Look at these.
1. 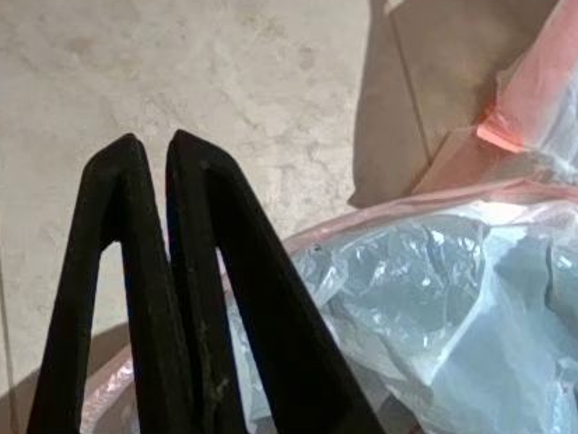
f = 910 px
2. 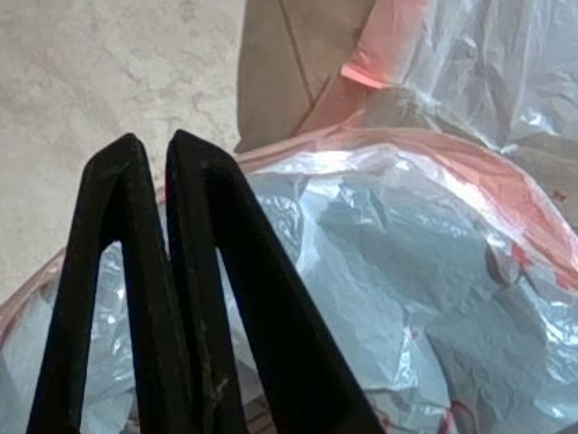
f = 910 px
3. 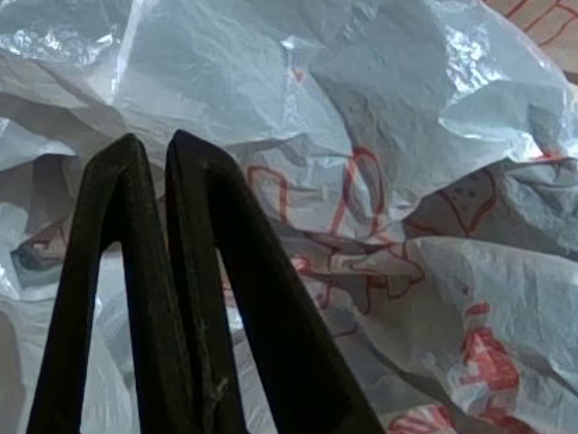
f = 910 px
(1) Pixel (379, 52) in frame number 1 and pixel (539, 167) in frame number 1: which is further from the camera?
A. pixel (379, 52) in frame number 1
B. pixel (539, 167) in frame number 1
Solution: A
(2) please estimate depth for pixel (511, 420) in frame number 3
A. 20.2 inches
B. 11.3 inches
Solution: B
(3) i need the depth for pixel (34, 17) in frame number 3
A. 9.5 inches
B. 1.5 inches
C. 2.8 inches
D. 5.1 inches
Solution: A
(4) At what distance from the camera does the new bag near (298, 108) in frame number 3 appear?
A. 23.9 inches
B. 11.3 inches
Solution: B
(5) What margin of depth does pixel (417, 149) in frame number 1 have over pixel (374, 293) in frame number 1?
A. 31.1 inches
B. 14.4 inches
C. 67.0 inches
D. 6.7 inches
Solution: B
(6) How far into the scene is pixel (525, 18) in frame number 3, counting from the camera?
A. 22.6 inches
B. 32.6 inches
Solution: A
